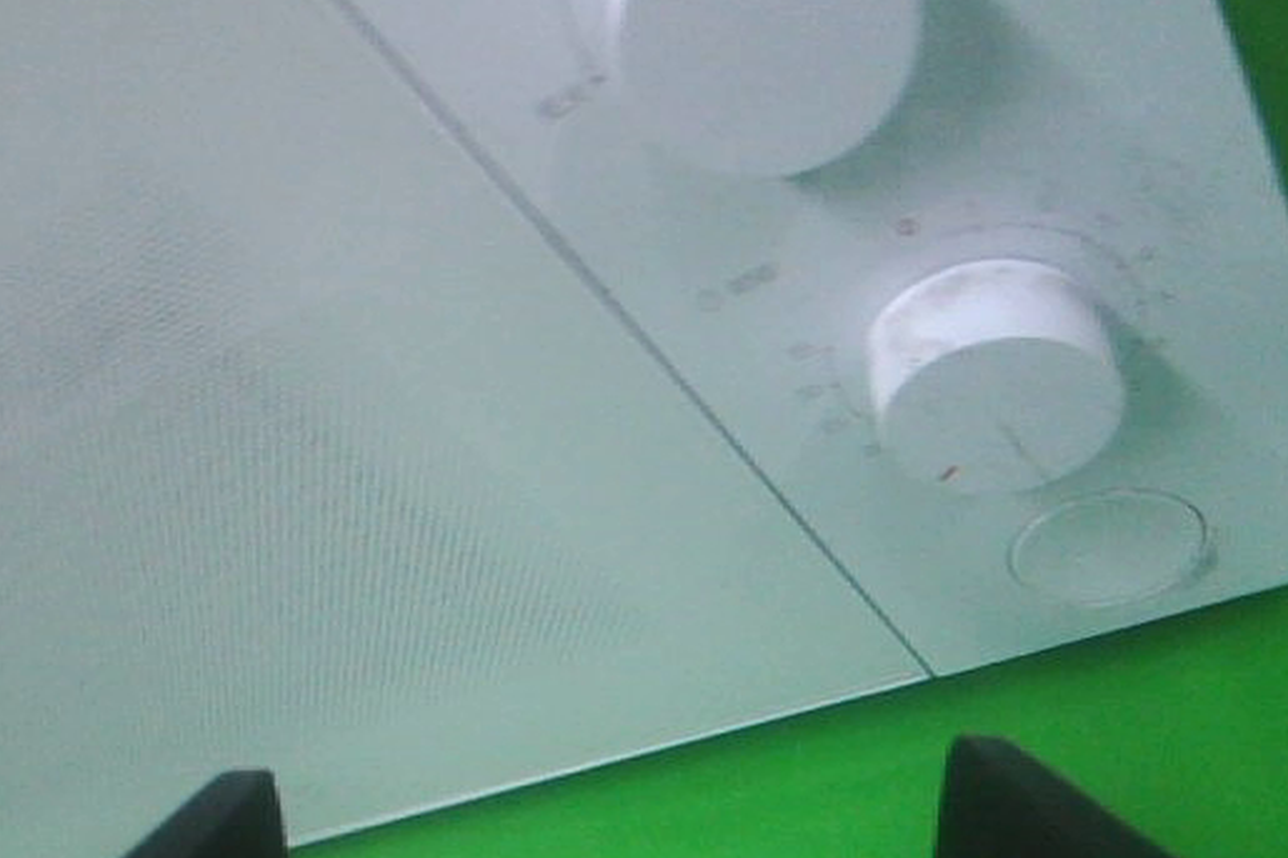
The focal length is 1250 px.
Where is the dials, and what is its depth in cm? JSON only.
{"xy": [999, 373], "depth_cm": 18.8}
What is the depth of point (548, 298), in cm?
20.5
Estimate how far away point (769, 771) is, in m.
0.308
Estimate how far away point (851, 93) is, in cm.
15.5
